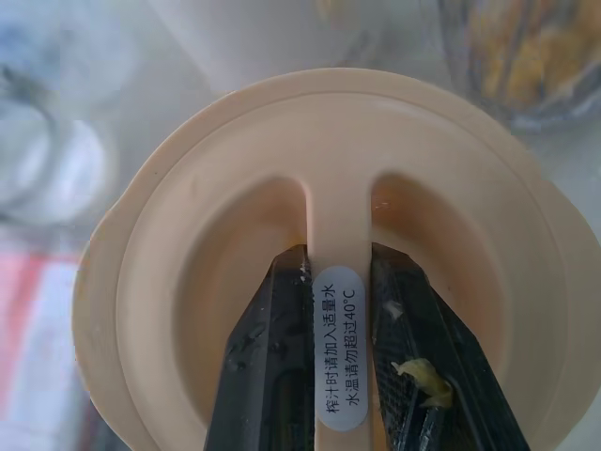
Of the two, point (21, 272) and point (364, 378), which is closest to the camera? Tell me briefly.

Closer: point (364, 378)

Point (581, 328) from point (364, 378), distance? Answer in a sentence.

My estimate is 54 mm.

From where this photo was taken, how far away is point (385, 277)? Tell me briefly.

Somewhere near 78 mm.

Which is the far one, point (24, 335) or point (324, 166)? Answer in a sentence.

I'd go with point (24, 335).

